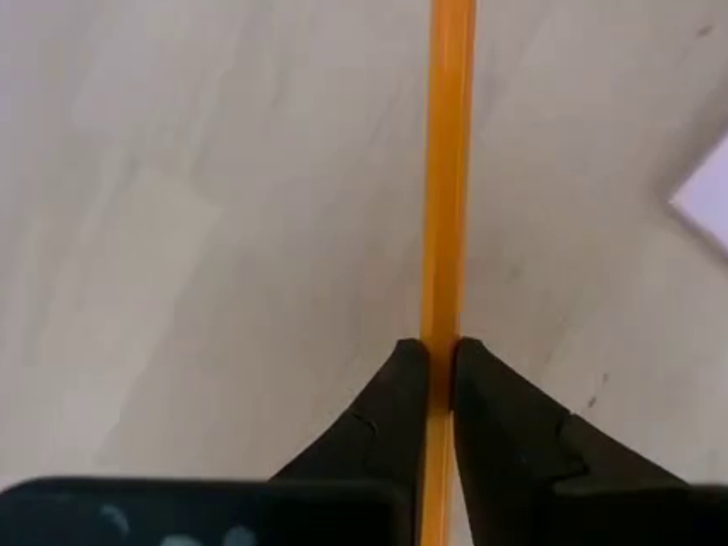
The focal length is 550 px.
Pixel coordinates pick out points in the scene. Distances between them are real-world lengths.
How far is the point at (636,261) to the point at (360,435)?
10.4 centimeters
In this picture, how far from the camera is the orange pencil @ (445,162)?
9.6 centimeters
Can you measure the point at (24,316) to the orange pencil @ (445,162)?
11.9 centimeters
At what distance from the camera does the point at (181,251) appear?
14.3 centimeters
